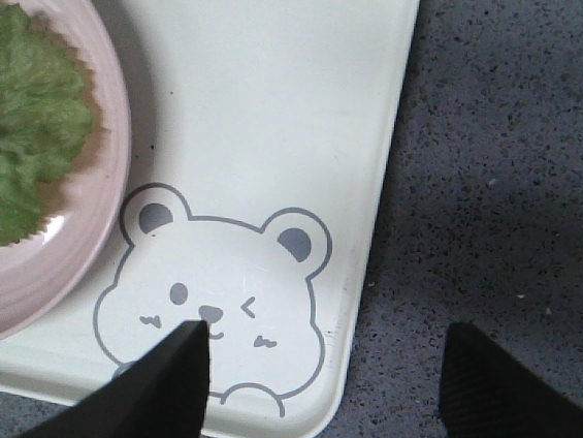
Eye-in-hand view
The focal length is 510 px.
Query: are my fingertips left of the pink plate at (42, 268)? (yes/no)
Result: no
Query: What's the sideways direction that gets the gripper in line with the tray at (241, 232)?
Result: left
